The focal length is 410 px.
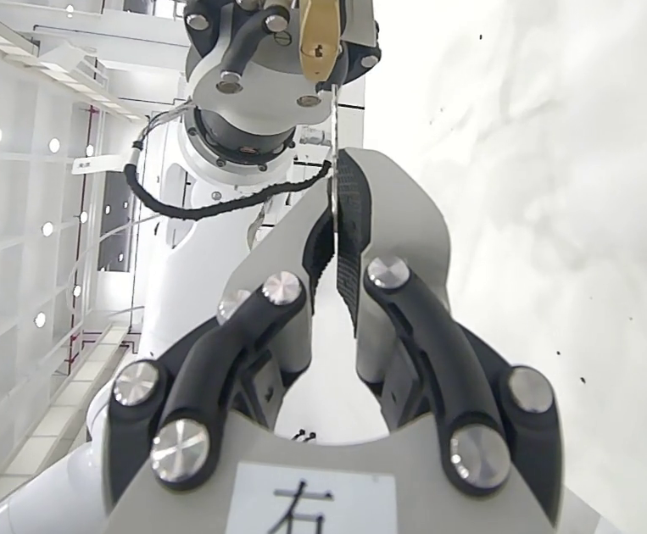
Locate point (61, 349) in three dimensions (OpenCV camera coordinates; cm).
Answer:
(-396.1, 128.6, 643.5)

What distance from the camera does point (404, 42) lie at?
423 mm

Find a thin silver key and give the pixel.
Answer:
(335, 135)

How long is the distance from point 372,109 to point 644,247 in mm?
402

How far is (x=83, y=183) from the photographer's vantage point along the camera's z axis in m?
6.311

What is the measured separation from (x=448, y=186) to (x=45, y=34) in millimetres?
5591

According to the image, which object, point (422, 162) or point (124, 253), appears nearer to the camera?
point (422, 162)

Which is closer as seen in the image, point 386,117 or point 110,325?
point 386,117

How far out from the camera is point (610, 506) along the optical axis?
23.2 cm

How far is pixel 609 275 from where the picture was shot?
0.712 feet

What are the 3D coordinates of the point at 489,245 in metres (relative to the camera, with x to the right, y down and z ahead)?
(0.130, -0.017, 0.312)

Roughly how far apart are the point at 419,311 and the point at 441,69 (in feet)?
1.145

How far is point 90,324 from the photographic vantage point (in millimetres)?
6895

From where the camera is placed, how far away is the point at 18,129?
4.661 m

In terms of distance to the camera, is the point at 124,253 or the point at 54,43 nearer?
the point at 54,43

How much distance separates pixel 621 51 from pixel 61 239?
7.130 metres

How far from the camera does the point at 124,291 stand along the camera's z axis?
6895 millimetres

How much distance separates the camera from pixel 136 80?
6086mm
